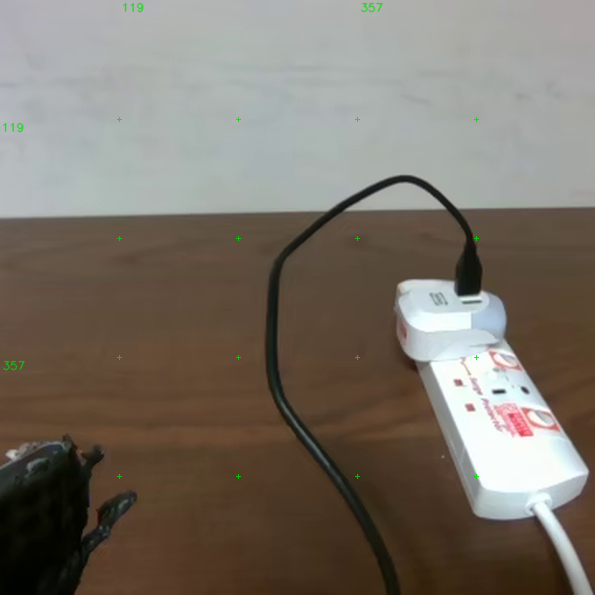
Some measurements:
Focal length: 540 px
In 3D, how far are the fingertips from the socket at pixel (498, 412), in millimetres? roughly 223 millimeters
